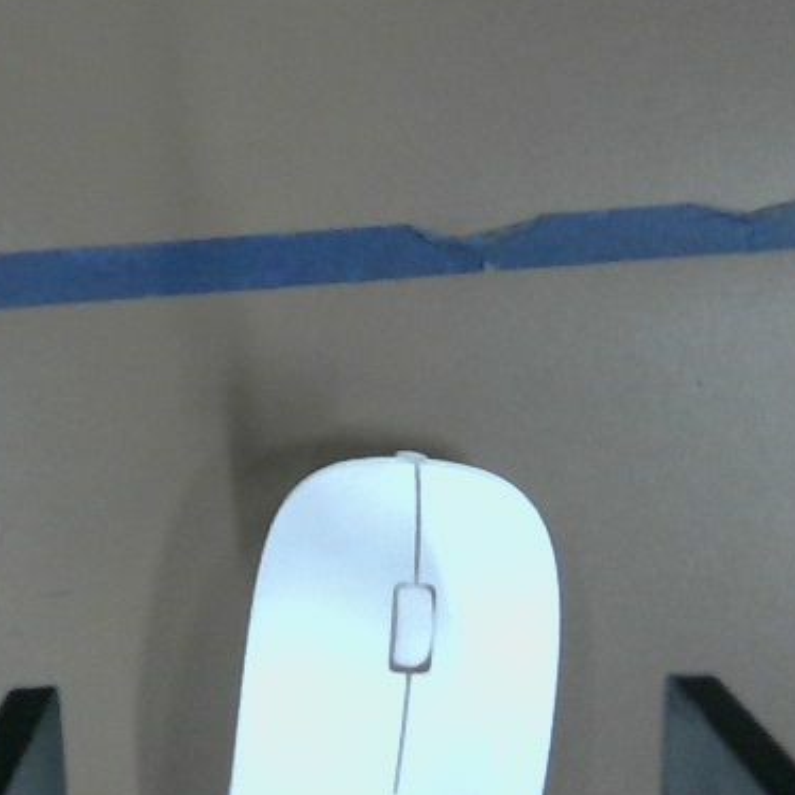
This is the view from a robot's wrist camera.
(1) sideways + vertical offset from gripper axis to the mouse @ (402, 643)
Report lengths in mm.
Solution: right: 9, up: 6
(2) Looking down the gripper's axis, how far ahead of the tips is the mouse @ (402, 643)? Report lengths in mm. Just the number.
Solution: 12
